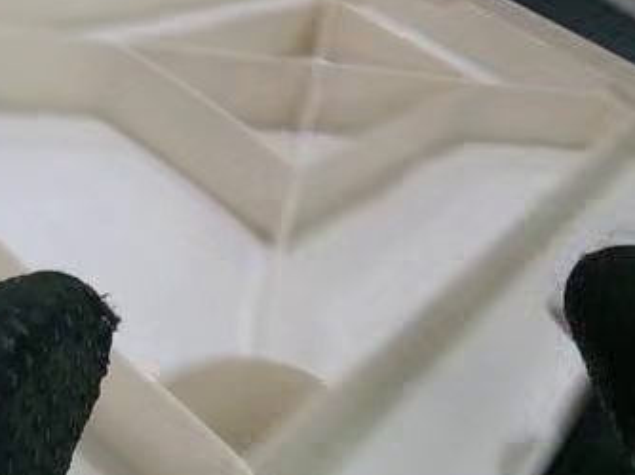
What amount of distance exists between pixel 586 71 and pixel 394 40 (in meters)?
0.119

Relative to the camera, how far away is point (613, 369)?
0.091m

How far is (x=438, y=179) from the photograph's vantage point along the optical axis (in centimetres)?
36.9

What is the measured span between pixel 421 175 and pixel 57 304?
29.6cm

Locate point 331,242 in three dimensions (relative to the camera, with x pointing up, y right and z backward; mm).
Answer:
(-2, 5, -307)

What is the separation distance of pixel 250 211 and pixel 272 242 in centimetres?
1.6

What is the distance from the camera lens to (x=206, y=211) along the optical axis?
30.0 centimetres

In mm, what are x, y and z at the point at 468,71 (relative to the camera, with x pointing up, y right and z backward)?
(103, 93, -481)

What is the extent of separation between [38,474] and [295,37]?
1.265 ft

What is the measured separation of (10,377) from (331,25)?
0.395 m

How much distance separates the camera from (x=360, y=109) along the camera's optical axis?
36.8cm

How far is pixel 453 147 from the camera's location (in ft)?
1.313

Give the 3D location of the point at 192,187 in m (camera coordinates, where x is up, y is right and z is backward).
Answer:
(0.020, -0.050, -0.309)

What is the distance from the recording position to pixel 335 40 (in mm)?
440

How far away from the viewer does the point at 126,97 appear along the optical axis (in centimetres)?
31.7

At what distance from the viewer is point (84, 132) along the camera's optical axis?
12.53 inches

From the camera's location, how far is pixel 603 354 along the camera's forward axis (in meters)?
0.093
